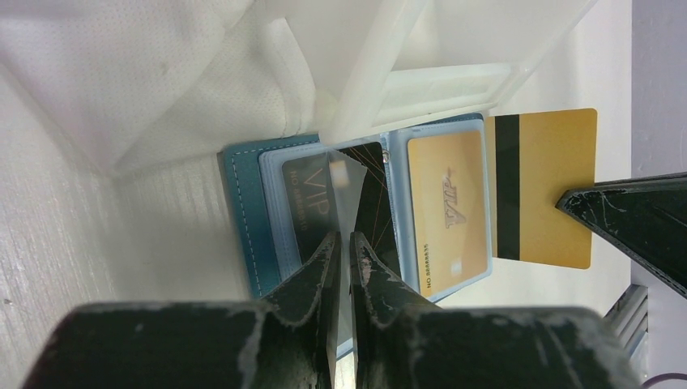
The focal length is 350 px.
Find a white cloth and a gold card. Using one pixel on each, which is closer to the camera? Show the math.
White cloth: at (165, 79), depth ~ 10.2 cm
Gold card: at (445, 156), depth ~ 19.0 cm
Depths: 10.2 < 19.0
Answer: white cloth
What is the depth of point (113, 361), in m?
0.030
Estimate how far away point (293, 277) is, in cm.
9.4
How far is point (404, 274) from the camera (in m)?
0.181
